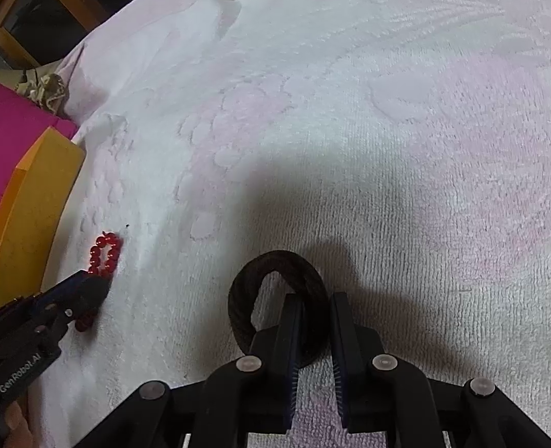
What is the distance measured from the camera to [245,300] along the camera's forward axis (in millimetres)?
130

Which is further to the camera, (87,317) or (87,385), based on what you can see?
(87,317)

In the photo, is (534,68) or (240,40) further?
(240,40)

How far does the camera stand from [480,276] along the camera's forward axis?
98 millimetres

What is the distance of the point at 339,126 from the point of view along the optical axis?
0.160 m

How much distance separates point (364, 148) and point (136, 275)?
0.162m

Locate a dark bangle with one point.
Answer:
(276,263)

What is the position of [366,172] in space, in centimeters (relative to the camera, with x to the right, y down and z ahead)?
(4.2, -2.4, 14.1)

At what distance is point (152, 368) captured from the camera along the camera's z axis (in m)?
0.154

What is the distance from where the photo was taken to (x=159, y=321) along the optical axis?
0.166 metres

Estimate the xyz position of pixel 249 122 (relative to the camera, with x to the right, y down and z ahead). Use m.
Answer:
(-0.017, -0.065, 0.196)

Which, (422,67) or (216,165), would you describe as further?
(216,165)

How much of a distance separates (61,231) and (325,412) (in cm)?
31.9

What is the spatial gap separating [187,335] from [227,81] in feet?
0.631

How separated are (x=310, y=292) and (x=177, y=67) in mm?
319

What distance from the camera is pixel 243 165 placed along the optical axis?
0.183 m

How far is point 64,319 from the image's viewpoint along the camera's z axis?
0.164m

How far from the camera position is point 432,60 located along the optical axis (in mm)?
147
